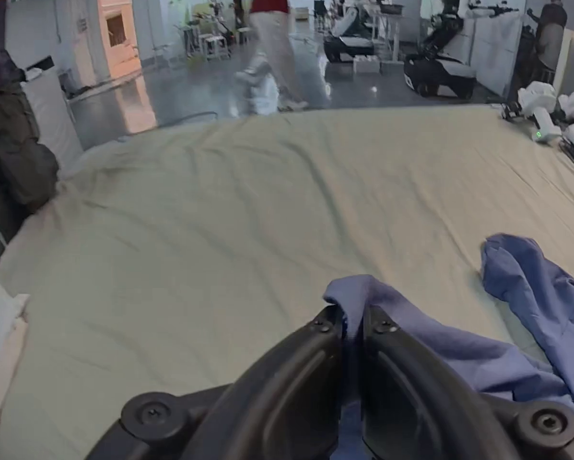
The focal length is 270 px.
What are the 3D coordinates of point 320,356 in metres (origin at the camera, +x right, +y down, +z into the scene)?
(0.009, 0.040, 0.080)

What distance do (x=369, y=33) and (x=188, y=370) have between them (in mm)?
4126

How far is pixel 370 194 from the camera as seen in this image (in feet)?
1.56

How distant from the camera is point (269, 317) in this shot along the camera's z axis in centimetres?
34.1

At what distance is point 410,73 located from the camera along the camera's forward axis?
82.06 inches

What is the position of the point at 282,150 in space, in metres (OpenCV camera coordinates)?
(-0.014, -0.187, 0.632)

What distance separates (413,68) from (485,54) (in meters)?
1.07

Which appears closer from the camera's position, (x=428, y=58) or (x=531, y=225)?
(x=531, y=225)

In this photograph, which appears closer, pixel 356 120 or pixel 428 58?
pixel 356 120

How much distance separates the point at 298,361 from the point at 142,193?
624mm

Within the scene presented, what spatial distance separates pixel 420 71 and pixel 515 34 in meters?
1.07

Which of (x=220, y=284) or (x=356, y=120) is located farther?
(x=356, y=120)

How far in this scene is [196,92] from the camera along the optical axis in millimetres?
2952

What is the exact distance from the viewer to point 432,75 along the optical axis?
6.233 feet

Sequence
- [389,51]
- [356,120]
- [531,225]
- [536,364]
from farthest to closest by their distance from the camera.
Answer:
[389,51], [356,120], [531,225], [536,364]

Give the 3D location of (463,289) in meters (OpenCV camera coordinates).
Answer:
(0.232, 0.089, 0.309)

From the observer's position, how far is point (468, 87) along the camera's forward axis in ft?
6.22

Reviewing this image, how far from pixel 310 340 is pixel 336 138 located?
2.073ft

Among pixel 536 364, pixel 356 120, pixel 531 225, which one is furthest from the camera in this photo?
pixel 356 120

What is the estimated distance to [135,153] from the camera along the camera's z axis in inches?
29.68

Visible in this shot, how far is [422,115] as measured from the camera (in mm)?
716

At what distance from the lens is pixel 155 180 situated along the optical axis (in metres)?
0.62

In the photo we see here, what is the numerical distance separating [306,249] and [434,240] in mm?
200
